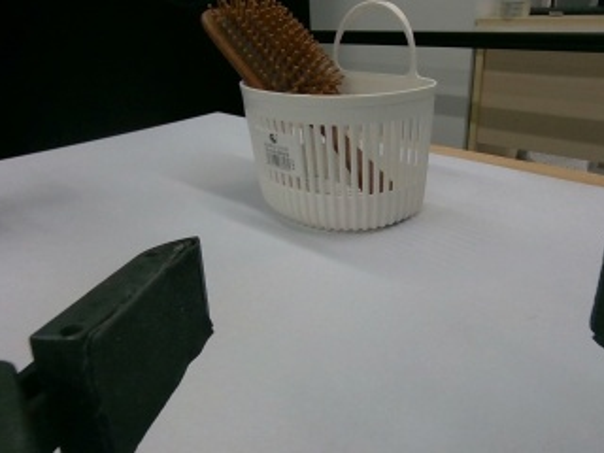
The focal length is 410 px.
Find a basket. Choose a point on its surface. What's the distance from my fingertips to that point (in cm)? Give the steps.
Where the fingertips would meet: pixel (394, 250), depth ≈ 11.2 cm
Basket: pixel (340, 155), depth ≈ 28.0 cm
Ahead = object depth − fingertip depth = 28.0 − 11.2 = 16.8 cm
Right of the fingertips ≈ -2.3 cm
Down from the fingertips ≈ -5.4 cm
Total distance = √(ahead² + right² + down²) = √(16.8² + (-2.3)² + (-5.4)²) = 17.8 cm
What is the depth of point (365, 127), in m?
0.270
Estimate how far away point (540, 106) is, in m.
1.353
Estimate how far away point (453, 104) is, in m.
1.494
